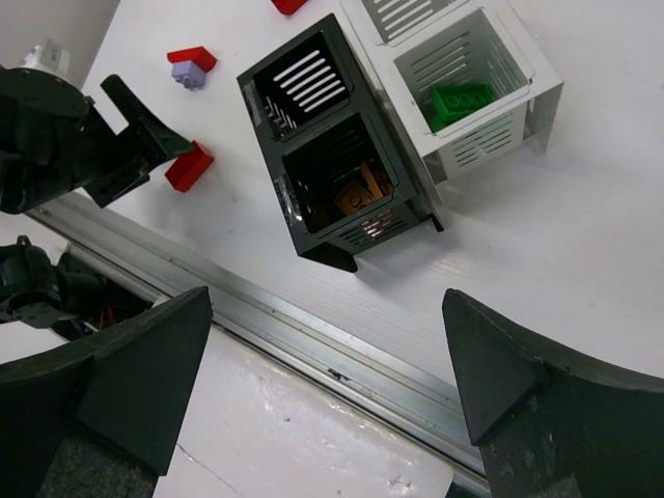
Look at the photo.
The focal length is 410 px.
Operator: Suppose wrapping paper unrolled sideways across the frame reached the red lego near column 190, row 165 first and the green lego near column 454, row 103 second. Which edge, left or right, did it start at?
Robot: left
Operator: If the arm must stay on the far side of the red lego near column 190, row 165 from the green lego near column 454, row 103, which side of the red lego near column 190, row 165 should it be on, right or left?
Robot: left
